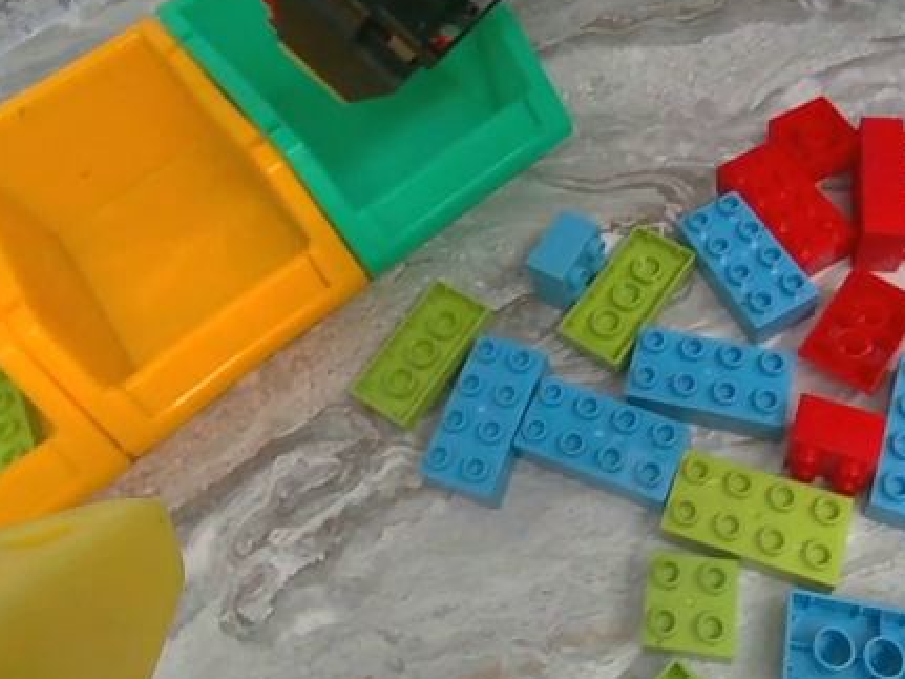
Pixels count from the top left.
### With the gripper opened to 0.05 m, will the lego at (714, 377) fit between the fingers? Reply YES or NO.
YES.

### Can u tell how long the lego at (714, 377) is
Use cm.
6.3 cm.

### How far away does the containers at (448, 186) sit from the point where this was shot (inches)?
14.9 in.

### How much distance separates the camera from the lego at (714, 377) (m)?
0.330 m.

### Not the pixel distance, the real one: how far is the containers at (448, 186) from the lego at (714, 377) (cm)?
14.7 cm.

